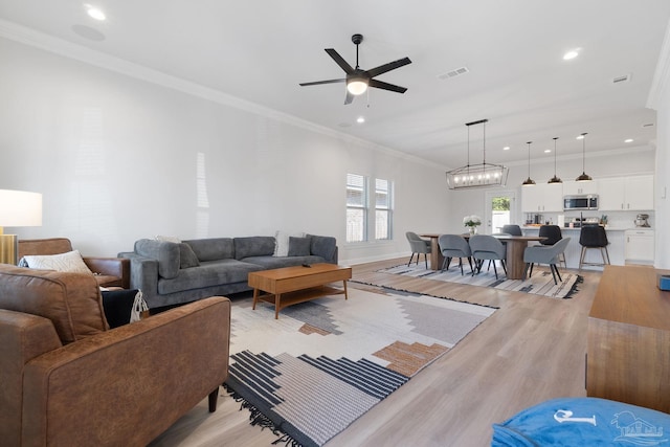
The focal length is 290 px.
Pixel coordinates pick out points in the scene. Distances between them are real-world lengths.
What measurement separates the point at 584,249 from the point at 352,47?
22.5 feet

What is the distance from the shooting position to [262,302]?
3.71 meters

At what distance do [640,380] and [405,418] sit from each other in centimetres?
104

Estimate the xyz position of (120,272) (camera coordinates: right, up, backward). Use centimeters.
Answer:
(-226, -52, -308)

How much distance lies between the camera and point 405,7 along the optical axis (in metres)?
2.68

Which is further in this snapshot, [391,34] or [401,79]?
[401,79]

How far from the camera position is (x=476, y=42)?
10.4 feet

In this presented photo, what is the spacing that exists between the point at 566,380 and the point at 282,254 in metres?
3.86

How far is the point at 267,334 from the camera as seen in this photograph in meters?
2.72

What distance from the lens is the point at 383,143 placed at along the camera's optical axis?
746 cm

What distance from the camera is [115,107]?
3695mm

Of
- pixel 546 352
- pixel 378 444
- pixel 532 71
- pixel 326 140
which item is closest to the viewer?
pixel 378 444

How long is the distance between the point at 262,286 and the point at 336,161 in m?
4.04

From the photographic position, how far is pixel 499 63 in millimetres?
3596

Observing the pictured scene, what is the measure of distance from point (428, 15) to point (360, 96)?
6.35ft

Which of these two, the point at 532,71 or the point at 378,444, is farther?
the point at 532,71

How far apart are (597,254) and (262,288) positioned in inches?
303

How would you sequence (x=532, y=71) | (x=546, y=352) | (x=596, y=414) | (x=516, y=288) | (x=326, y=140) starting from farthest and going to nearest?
(x=326, y=140) > (x=516, y=288) > (x=532, y=71) > (x=546, y=352) > (x=596, y=414)

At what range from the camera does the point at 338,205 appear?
6629 millimetres

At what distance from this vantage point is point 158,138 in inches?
160

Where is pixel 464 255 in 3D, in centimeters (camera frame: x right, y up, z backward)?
(247, -62, -559)

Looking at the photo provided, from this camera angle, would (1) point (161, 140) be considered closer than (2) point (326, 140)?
Yes

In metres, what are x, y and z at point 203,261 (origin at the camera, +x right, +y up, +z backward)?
(-1.88, -0.54, -4.19)
